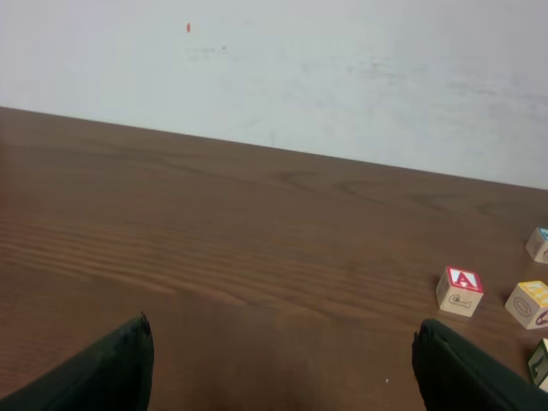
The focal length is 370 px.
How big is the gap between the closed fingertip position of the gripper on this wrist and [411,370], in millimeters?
231

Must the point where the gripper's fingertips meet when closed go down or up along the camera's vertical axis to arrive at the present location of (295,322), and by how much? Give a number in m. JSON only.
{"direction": "down", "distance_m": 0.064}

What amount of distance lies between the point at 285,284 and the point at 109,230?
194 millimetres

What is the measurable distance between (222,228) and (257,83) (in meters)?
0.262

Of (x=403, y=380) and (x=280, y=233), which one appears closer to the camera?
(x=403, y=380)

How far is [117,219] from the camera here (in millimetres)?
406

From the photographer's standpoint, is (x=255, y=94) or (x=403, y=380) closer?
(x=403, y=380)

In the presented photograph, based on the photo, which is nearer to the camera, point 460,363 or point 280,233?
point 460,363

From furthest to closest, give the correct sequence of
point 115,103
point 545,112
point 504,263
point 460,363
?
point 115,103 → point 545,112 → point 504,263 → point 460,363

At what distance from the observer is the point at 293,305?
0.325 m

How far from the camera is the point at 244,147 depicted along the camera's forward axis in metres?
0.602

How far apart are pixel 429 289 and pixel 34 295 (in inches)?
13.94

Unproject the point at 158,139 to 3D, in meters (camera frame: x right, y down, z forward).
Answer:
(-0.183, -0.104, 0.593)

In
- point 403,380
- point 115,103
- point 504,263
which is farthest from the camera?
point 115,103

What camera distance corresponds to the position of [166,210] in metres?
0.430

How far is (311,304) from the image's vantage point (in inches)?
12.92

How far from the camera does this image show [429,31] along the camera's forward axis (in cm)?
49.7

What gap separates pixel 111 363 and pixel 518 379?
0.077 meters

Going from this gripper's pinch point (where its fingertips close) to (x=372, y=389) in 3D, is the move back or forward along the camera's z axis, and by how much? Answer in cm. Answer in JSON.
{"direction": "forward", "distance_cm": 16.8}

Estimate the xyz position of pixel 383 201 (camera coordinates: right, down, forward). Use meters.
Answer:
(0.148, -0.005, 0.498)

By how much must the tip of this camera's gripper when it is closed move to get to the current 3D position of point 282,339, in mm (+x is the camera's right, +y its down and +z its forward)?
(5, 72, 198)

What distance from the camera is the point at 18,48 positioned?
23.28 inches

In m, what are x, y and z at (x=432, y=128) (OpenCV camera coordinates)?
(0.243, -0.118, 0.561)

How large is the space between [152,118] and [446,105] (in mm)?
463

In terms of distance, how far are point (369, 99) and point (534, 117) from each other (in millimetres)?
245

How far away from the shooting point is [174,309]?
1.009ft

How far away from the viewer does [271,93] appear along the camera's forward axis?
1.863 feet
